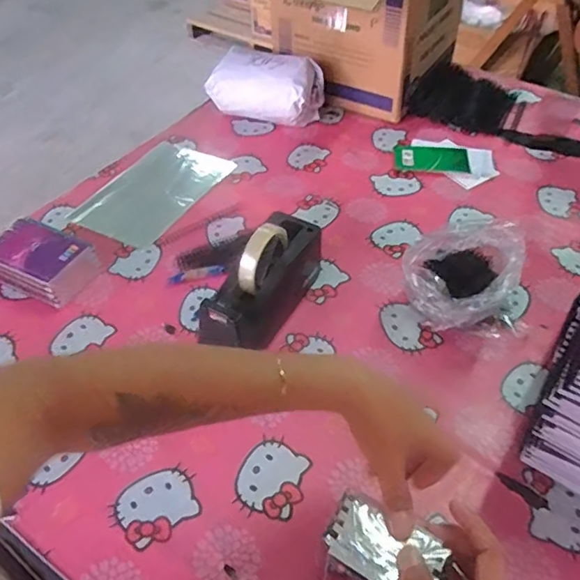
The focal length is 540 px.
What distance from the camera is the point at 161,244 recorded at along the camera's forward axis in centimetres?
85.9

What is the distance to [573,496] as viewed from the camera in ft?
1.883

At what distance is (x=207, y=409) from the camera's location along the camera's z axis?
38.7 centimetres

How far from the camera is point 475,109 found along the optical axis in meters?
1.083

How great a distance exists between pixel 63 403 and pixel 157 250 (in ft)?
1.736

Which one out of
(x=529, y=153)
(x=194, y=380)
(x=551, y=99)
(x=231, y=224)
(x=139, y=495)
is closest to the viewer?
(x=194, y=380)

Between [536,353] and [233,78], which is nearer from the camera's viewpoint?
[536,353]

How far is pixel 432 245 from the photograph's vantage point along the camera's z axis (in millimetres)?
698

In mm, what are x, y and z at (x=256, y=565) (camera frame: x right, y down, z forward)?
(-33, 272, 537)

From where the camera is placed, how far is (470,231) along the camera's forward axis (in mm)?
702

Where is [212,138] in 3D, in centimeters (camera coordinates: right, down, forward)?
(-15.1, -29.7, 106.7)

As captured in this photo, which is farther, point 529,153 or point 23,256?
point 529,153

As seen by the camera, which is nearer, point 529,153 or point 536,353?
point 536,353

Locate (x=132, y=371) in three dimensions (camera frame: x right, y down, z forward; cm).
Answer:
(-10.7, 5.5, 36.9)

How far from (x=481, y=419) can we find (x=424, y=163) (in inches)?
20.39

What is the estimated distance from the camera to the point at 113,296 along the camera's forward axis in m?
0.783

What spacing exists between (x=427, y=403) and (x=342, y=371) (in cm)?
28.0

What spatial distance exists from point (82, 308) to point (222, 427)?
0.922 ft

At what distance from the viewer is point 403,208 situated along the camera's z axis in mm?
903

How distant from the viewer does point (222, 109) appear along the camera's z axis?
42.15 inches

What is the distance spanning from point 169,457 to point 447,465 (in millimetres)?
312

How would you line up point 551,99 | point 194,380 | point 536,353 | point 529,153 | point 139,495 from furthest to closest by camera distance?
point 551,99
point 529,153
point 536,353
point 139,495
point 194,380

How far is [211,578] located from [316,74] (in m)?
0.862
